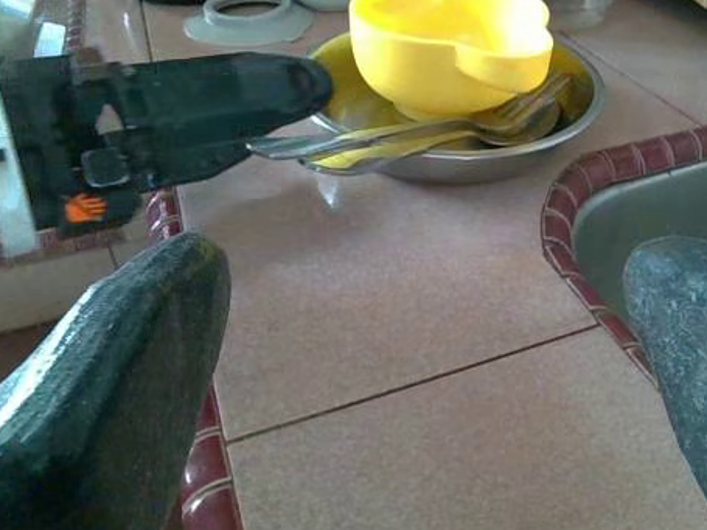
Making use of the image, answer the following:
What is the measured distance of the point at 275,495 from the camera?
0.190 metres

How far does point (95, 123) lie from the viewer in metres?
0.218

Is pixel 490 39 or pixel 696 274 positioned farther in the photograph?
pixel 490 39

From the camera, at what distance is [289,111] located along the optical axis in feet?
0.836

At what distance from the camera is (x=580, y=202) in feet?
0.979

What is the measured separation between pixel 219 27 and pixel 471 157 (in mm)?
263

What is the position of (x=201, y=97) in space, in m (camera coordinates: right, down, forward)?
(-0.058, -0.064, 0.233)

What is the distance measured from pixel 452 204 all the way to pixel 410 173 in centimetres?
2.5

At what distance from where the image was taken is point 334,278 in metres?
0.255

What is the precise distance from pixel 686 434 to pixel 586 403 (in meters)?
0.129

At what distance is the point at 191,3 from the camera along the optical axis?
485 millimetres

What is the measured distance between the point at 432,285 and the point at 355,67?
0.536 feet

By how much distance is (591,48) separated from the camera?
41.0 cm

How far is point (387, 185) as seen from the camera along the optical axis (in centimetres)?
30.0

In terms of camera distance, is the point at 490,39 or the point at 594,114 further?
the point at 490,39

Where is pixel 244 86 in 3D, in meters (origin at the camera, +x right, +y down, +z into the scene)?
(-0.043, -0.070, 0.240)

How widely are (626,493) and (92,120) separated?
0.692 feet

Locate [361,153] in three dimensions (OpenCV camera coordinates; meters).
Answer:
(0.003, -0.047, 0.254)

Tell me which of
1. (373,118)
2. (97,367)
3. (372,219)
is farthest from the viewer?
(373,118)

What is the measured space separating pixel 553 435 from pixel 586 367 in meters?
0.032

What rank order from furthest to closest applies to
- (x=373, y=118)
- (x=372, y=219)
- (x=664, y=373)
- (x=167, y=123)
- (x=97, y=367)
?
1. (x=373, y=118)
2. (x=372, y=219)
3. (x=167, y=123)
4. (x=664, y=373)
5. (x=97, y=367)

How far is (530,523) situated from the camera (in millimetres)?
179

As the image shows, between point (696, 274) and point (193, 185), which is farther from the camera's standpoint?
point (193, 185)
